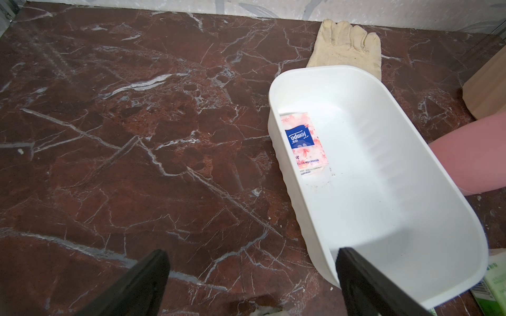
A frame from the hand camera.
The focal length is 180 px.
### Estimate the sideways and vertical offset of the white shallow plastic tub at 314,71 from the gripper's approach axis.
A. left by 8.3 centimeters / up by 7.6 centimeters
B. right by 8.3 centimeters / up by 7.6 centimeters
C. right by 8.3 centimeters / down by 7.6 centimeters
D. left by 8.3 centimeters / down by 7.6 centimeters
B. right by 8.3 centimeters / up by 7.6 centimeters

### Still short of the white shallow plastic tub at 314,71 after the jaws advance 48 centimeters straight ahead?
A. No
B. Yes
A. No

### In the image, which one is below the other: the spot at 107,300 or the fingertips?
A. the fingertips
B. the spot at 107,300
B. the spot at 107,300

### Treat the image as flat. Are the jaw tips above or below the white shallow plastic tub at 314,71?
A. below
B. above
A. below

